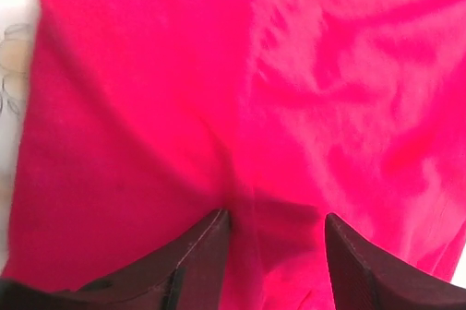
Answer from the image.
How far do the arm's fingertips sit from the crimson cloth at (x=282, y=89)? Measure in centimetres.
5.3 cm
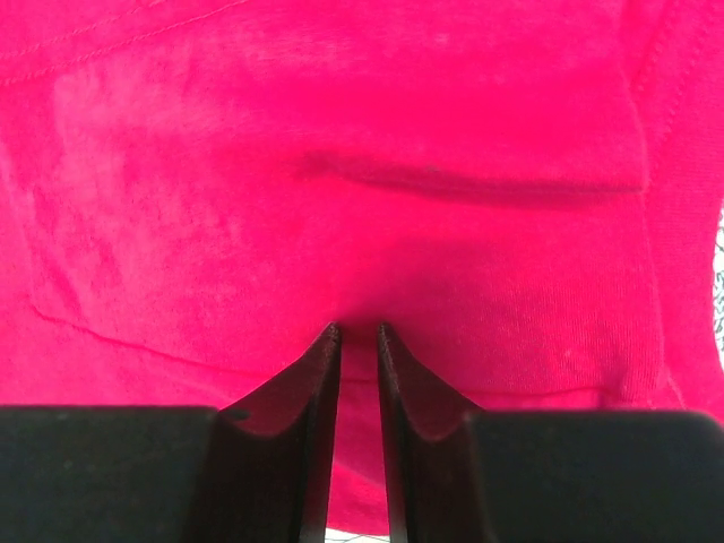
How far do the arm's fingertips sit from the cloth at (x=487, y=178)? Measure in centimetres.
6.5 cm
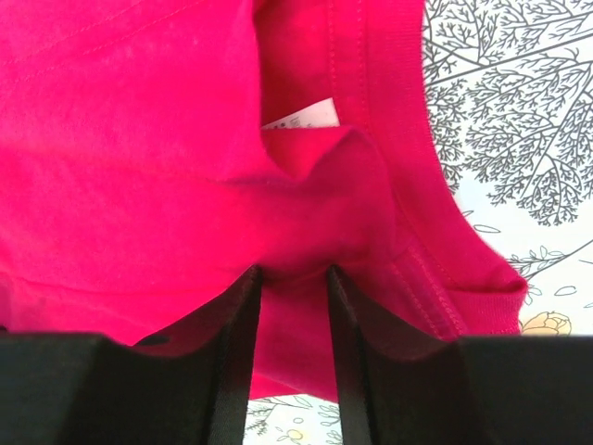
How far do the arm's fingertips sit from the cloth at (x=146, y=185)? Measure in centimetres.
6.9 cm
